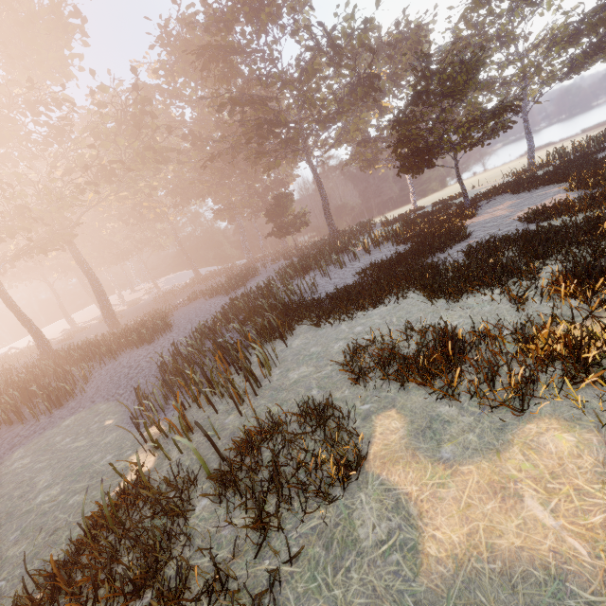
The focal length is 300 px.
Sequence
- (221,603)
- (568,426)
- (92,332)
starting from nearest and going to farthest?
(221,603), (568,426), (92,332)

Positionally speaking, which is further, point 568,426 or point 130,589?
point 130,589

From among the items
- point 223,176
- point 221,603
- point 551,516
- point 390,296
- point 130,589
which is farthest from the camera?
point 223,176

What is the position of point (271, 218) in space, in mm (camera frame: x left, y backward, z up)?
(4060, -38781, 10847)

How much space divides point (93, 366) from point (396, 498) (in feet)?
71.1

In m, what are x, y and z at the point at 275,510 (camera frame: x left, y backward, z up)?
(0.38, -4.12, -2.83)

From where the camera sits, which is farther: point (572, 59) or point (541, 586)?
point (572, 59)

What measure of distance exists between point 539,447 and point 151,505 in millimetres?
5962

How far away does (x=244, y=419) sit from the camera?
6.98 m

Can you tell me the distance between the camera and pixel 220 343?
13141mm

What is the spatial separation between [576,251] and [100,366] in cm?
2357

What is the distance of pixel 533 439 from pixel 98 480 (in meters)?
8.87

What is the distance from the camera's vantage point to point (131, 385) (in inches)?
600

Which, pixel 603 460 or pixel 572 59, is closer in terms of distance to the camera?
pixel 603 460

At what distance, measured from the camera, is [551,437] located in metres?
3.71

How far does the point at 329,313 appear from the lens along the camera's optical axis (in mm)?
11570

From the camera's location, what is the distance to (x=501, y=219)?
46.8 feet

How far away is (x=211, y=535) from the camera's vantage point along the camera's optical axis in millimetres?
4402

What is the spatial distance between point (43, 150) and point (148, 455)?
104ft

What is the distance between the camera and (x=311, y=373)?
7.74 m

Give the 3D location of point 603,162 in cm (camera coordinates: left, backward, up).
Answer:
(-1504, -1516, 703)

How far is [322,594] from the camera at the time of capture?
316cm

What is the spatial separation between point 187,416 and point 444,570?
7.41 m
